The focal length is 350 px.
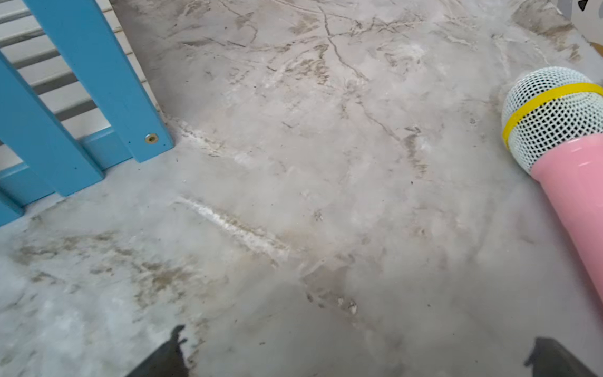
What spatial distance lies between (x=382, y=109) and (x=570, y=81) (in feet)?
0.345

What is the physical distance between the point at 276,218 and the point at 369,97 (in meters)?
0.099

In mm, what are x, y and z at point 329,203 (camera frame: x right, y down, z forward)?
(16, 7, 189)

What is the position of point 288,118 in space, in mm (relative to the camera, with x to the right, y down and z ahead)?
(-7, -41, 226)

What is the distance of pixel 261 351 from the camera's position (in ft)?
0.511

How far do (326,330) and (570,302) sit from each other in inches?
4.30

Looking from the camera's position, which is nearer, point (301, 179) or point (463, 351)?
point (463, 351)

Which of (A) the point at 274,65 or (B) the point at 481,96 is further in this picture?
(A) the point at 274,65

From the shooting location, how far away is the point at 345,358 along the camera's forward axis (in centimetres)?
14.9

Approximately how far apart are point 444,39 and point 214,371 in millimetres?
247

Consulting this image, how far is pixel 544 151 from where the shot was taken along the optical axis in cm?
15.2

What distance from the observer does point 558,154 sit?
0.146m

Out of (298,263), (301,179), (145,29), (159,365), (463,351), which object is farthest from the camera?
(145,29)

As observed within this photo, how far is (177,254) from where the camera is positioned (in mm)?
185

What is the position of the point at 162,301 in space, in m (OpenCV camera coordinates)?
(-0.059, 0.045, 0.173)

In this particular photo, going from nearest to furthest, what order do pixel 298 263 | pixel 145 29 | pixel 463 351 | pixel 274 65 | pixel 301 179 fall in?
pixel 463 351 → pixel 298 263 → pixel 301 179 → pixel 274 65 → pixel 145 29

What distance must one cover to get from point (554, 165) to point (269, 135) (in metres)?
0.155

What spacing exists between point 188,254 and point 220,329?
0.128ft

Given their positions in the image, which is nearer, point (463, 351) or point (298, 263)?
point (463, 351)

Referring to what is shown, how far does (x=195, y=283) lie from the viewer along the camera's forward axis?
176 millimetres

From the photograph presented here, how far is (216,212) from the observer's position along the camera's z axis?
7.69 inches

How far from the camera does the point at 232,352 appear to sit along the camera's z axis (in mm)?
157

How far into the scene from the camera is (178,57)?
0.890ft
